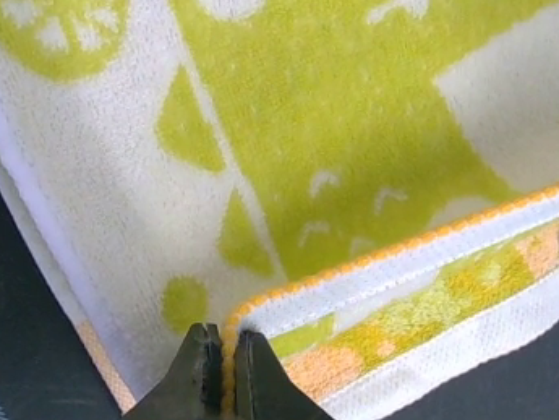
Query: Distance of pixel (389,119) from the lens? Reply in plain English.
Result: Pixel (389,119) lies at roughly 194 mm from the camera.
Query: Distance, pixel (298,15) to pixel (399,308)? Reply in plain English.
Result: Pixel (399,308) lies at a distance from pixel (298,15) of about 96 mm.
Query: Between pixel (298,15) and pixel (399,308), what's closest to the camera? Reply in plain English.
Result: Comparing how far pixel (298,15) and pixel (399,308) are from the camera, the nearer is pixel (298,15).
Query: Report the depth value at pixel (248,57). Reply in plain English.
Result: From where the picture was taken, pixel (248,57) is about 174 mm away.
Query: How far off is pixel (110,248) from whoever took this picture? Reply in plain English.
Result: Pixel (110,248) is at a depth of 165 mm.
Query: What distance is pixel (412,255) from the camera at? Reply in plain English.
Result: Pixel (412,255) is at a depth of 157 mm.
Query: If I'm looking through this camera, how far away is pixel (551,143)? Reply in plain English.
Result: Seen from the camera, pixel (551,143) lies at a depth of 211 mm.
